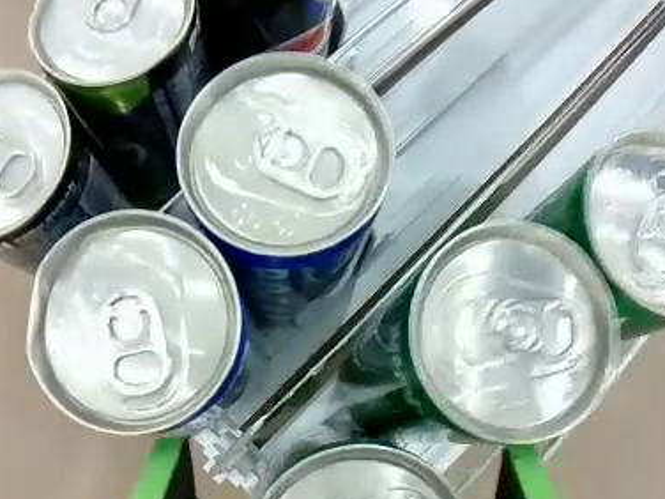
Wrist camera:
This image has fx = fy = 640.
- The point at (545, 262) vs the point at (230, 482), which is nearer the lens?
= point at (545, 262)
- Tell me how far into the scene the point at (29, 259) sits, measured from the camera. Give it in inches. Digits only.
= 7.3
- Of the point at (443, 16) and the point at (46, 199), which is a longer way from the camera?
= point at (443, 16)
